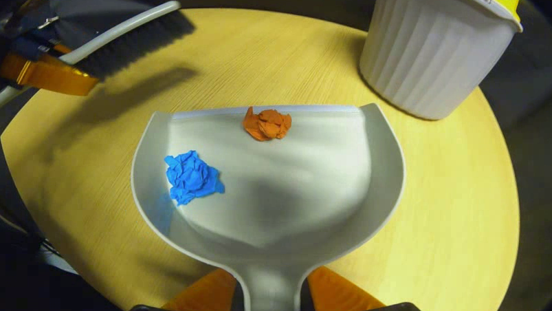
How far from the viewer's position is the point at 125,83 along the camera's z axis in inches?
10.78

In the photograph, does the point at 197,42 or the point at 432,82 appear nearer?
the point at 432,82

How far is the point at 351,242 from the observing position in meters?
0.12

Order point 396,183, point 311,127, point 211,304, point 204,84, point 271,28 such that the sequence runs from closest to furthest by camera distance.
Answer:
point 211,304
point 396,183
point 311,127
point 204,84
point 271,28

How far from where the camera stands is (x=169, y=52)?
323mm

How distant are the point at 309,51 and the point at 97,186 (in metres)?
0.37

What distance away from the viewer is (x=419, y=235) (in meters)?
0.15

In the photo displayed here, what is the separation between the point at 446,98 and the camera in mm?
192

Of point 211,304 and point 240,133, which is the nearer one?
point 211,304

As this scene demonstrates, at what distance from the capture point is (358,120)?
18.0cm

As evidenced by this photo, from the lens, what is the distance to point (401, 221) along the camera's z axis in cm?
16.3

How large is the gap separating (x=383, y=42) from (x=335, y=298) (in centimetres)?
28.3

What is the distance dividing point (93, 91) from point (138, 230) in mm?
302

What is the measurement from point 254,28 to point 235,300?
18.77 inches

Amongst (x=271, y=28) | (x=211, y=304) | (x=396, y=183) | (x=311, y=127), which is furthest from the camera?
(x=271, y=28)

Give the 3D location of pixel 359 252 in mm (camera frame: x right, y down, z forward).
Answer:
(67, 86, 150)

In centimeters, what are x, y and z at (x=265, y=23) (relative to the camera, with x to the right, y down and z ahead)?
(-2.0, -32.4, 39.7)

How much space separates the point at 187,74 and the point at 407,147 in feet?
1.00

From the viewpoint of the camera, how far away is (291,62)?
0.30 m

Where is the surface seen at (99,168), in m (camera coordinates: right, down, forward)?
(-0.197, 0.014, 0.187)

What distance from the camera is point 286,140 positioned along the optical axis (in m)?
0.18

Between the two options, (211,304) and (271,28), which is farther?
(271,28)

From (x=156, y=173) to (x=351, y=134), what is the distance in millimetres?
165
